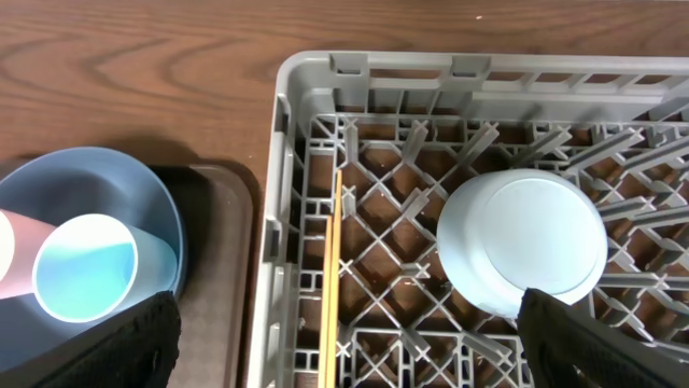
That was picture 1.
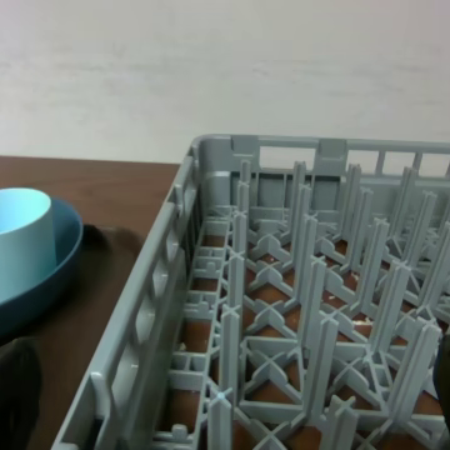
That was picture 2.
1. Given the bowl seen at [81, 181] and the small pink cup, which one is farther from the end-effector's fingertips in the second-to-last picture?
The bowl
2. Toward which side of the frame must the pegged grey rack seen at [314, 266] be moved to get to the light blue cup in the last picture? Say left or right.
Left
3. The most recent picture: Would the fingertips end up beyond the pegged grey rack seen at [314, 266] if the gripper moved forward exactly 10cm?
No
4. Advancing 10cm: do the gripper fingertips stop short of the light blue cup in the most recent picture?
Yes
